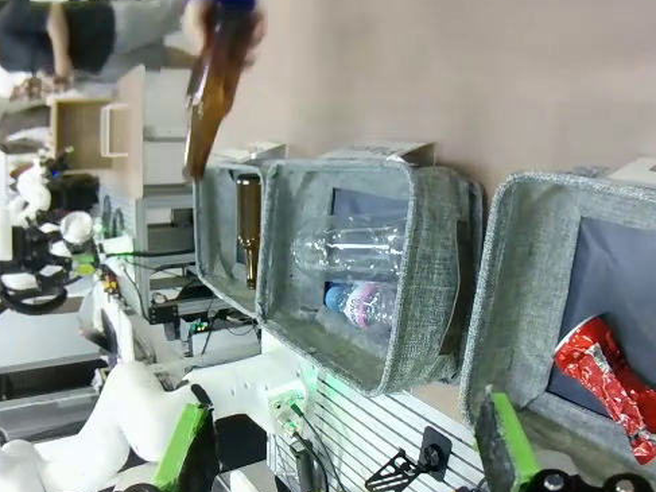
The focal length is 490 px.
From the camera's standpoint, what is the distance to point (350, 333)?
0.60 metres

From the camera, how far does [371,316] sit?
0.53 metres

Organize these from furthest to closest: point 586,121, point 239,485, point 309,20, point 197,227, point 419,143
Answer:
1. point 239,485
2. point 197,227
3. point 309,20
4. point 419,143
5. point 586,121

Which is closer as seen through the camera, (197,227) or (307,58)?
(307,58)

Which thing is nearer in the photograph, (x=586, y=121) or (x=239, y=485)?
(x=586, y=121)

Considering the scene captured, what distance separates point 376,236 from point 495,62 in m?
0.25

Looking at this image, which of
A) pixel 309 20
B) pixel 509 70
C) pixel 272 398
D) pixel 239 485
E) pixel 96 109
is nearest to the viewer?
pixel 509 70

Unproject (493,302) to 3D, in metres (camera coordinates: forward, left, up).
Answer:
(0.382, -0.135, -0.045)

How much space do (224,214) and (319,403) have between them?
43.5 centimetres

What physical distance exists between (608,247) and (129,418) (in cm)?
81.2

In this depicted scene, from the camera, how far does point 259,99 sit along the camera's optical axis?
2.681ft

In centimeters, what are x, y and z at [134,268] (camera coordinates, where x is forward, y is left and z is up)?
(212.8, 89.2, -9.6)

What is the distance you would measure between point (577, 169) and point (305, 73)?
44.9cm

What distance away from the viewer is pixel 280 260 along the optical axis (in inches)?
26.33

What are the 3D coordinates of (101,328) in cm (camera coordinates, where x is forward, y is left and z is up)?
(281.5, 142.4, -49.8)

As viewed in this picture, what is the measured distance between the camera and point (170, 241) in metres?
2.44

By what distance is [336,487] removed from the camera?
966mm

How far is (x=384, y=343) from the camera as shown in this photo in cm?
55.7

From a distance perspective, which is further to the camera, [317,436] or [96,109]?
[96,109]

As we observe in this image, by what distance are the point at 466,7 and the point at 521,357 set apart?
0.35 meters

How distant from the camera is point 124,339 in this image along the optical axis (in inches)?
97.11

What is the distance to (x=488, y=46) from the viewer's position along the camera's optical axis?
1.428 ft

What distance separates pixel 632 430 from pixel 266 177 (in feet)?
1.69
